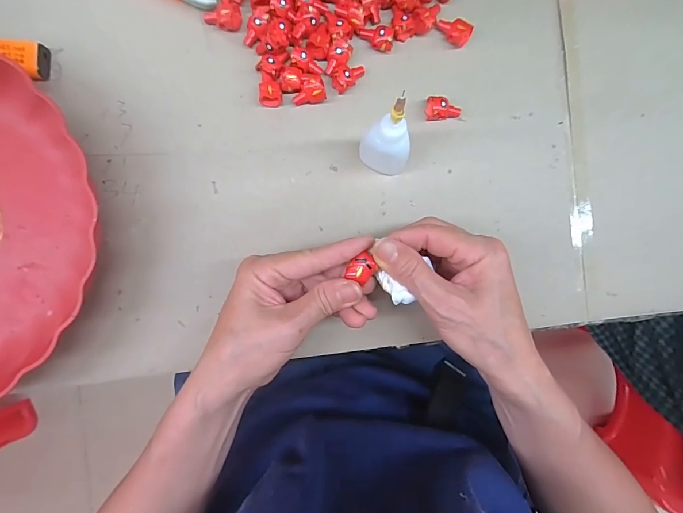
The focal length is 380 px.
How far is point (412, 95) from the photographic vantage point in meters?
0.299

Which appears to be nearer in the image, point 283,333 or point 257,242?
point 283,333

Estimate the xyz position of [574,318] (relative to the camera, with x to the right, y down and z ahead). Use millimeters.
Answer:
(186, 49, 304)

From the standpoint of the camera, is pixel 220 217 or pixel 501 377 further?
pixel 220 217

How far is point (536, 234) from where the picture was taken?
11.94 inches

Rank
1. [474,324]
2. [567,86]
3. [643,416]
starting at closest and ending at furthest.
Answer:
[474,324], [567,86], [643,416]

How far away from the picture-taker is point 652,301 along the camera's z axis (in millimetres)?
306

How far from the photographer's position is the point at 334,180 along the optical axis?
0.294m

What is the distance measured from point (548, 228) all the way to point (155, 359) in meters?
0.321

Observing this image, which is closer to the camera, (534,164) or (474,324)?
(474,324)

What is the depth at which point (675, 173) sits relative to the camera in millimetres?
307

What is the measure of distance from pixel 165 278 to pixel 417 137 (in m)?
0.221

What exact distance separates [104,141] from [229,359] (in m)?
0.192

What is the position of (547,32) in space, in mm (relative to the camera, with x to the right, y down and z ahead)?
(165, -179, 305)

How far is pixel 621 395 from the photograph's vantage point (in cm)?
63.9

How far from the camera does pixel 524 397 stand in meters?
0.229

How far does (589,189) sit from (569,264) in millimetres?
62

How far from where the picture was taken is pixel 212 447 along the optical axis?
0.828 ft

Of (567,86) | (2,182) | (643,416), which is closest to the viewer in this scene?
(2,182)

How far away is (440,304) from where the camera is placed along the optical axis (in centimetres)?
22.3

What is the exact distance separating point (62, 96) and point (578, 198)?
40.3 cm

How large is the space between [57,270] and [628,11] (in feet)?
1.590

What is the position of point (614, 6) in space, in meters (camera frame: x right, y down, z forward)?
(0.219, -0.201, 0.305)
